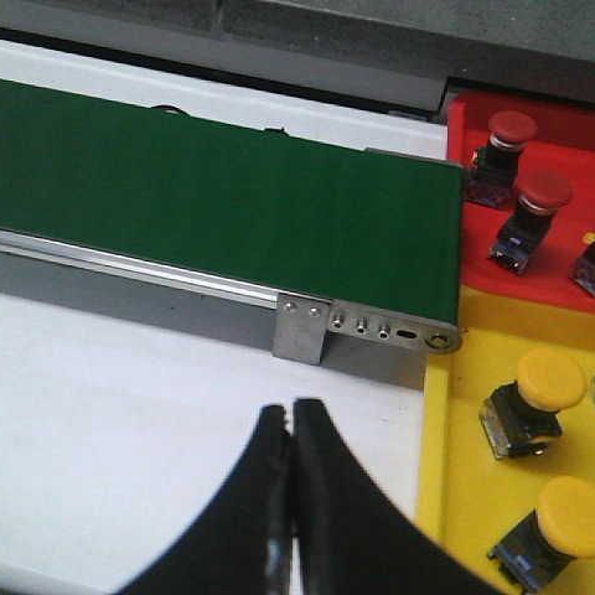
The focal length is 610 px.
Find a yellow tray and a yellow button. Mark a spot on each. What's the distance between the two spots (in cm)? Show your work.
Yellow tray: pixel (476, 495), depth ≈ 36.7 cm
Yellow button: pixel (550, 378), depth ≈ 33.3 cm
Gap across the image ≈ 8.1 cm
Depth gap = 36.7 - 33.3 = 3.4 cm
Straight-line distance = sqrt(gap across the image^2 + depth gap^2) = sqrt(8.1^2 + 3.4^2) = 8.8 cm
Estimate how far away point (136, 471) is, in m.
0.365
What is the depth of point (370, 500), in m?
0.078
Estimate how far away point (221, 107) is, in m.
0.606
